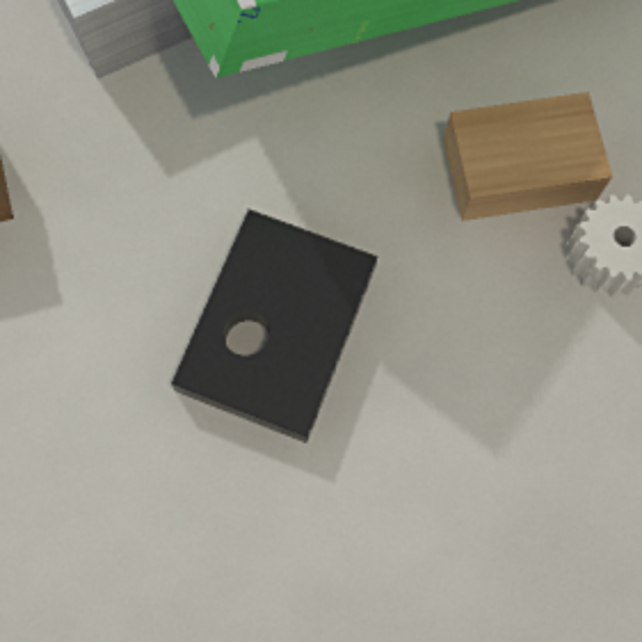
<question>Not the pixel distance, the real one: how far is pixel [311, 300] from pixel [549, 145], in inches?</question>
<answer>3.6 in</answer>
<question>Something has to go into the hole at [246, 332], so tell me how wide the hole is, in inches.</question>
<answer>0.6 in</answer>
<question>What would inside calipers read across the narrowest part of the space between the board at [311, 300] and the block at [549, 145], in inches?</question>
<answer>1.3 in</answer>
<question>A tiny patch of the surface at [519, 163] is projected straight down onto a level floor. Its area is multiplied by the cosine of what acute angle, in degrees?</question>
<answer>0°</answer>
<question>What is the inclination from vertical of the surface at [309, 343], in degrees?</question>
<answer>90°</answer>
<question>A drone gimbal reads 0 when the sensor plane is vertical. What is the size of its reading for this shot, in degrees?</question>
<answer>74°</answer>
